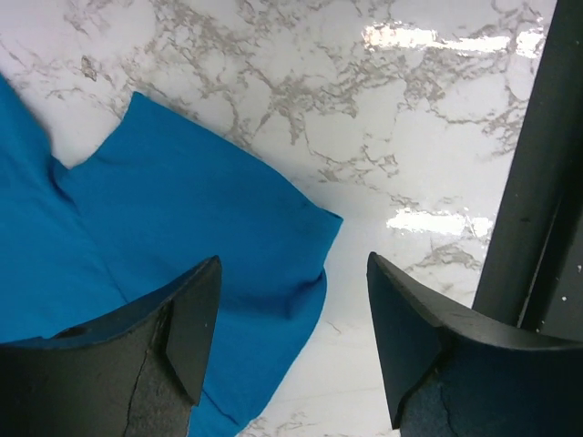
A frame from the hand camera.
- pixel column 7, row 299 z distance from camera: 0.249 m
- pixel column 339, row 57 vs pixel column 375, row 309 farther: pixel column 339, row 57
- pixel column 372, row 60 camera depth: 0.172 m
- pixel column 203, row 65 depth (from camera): 0.184 m
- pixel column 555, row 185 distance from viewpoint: 0.178 m
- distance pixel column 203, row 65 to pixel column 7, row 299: 0.217 m
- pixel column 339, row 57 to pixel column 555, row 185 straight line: 0.126 m
